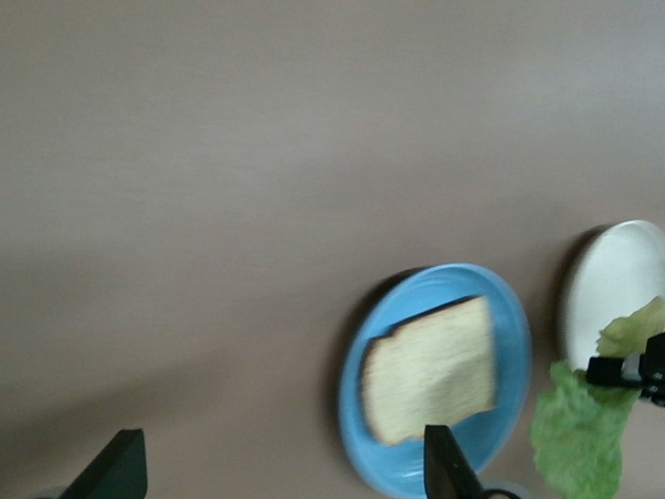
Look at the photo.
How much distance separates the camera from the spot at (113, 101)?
0.279 metres
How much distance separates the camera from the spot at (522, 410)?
0.485 metres
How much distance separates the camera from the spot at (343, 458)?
0.380 metres
